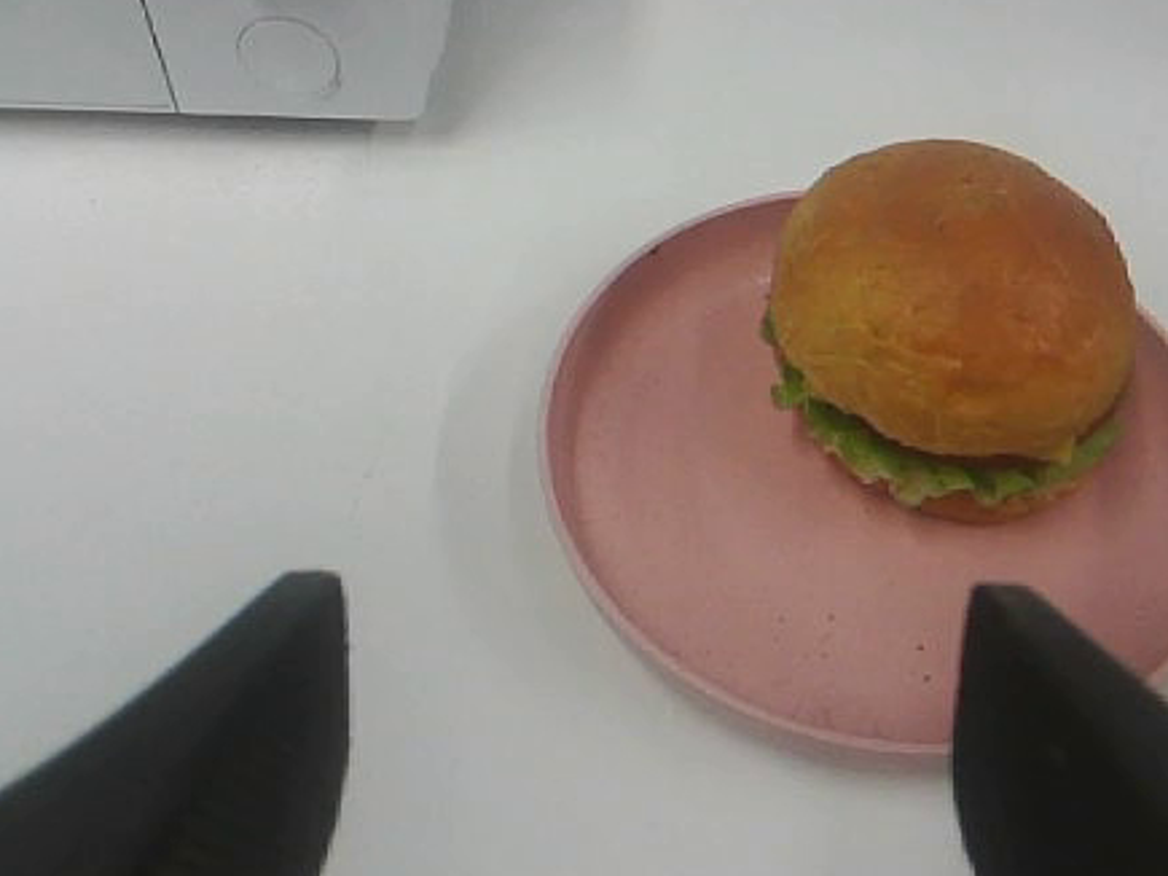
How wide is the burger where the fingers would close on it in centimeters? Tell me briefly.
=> 10.0 cm wide.
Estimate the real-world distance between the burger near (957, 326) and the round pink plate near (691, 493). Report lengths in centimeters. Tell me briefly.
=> 10.0 cm or so.
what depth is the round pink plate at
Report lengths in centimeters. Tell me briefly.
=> The depth is 40.5 cm.
